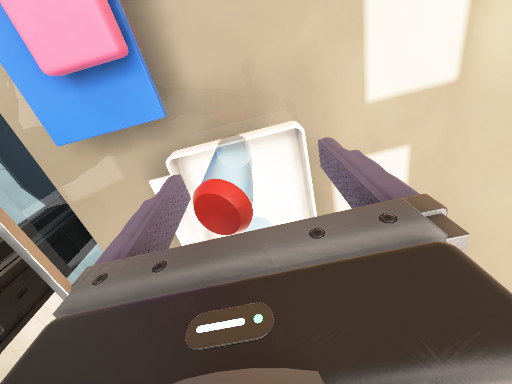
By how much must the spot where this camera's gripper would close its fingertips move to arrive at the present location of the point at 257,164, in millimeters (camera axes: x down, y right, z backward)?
(-11, 6, -47)

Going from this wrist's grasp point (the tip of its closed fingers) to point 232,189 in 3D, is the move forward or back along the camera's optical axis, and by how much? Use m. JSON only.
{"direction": "back", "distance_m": 0.074}

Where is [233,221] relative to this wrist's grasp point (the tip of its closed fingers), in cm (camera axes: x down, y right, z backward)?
(3.2, -0.7, 6.9)

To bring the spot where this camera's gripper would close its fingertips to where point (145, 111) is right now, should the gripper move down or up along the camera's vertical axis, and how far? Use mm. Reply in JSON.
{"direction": "up", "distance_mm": 61}

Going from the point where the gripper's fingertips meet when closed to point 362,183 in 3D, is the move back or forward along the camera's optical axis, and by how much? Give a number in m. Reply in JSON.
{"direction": "back", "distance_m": 0.078}

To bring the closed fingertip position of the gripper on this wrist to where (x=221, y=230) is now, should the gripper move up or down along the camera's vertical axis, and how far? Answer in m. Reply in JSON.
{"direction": "down", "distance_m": 0.038}

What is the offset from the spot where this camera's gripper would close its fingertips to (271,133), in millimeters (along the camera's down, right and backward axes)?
(-34, 18, -15)

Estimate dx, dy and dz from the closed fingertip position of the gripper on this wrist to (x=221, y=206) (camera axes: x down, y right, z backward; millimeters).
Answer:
(24, -13, 72)

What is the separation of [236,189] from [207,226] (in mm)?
29

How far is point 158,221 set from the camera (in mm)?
136

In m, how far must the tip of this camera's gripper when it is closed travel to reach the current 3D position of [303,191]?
0.09

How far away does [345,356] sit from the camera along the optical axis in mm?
39

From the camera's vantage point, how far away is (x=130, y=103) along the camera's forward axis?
21.7cm

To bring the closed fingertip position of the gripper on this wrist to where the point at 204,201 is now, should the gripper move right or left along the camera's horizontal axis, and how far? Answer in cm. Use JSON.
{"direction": "left", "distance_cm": 2.2}

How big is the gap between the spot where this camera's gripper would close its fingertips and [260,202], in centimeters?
7.5

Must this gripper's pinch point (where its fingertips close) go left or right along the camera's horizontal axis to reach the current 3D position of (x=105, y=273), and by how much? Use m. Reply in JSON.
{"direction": "left", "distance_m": 0.046}

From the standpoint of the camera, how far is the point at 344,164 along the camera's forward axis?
128mm

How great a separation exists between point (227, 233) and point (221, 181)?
29 millimetres

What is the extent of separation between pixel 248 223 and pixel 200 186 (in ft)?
0.10

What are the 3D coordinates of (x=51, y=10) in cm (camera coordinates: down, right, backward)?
(-13.2, -14.8, -16.6)
